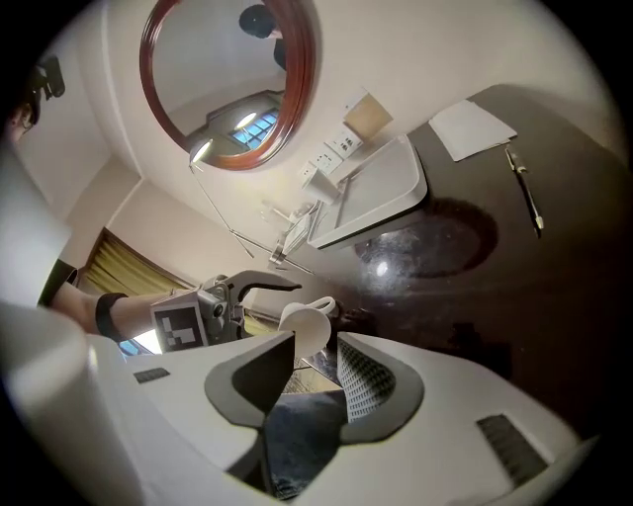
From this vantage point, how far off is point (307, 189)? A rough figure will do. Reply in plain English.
Measured from the camera, point (307, 189) is 39 cm away.
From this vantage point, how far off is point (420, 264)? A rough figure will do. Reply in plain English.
The depth at point (420, 264) is 16 cm.
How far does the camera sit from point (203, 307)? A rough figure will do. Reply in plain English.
Point (203, 307) lies at roughly 15 cm from the camera.
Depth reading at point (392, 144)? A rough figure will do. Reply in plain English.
Point (392, 144) sits 29 cm from the camera.
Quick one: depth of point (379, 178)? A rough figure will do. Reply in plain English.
The depth at point (379, 178) is 30 cm.
